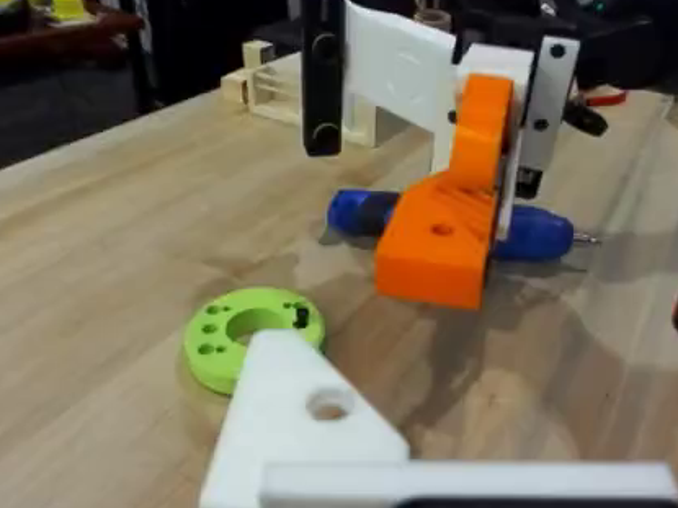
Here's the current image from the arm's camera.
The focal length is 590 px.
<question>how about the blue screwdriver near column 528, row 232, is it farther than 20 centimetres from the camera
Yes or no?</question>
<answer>yes</answer>
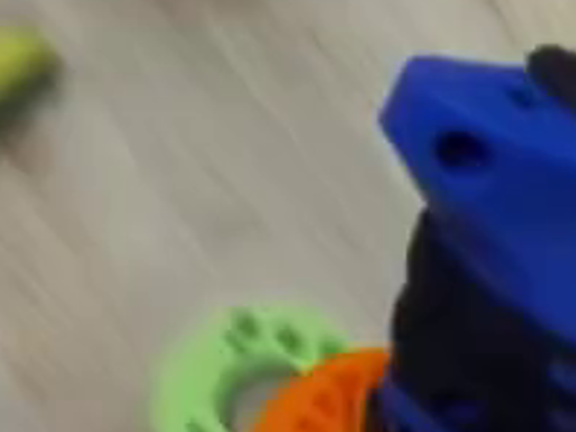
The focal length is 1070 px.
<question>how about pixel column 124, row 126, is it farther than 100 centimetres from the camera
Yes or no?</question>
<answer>no</answer>
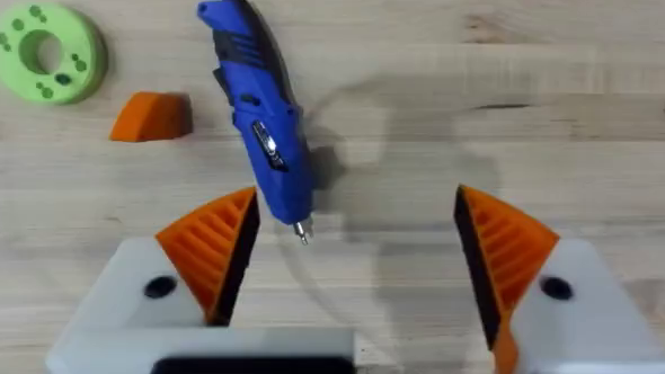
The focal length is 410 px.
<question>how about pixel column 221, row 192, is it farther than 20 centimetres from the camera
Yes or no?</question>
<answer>yes</answer>
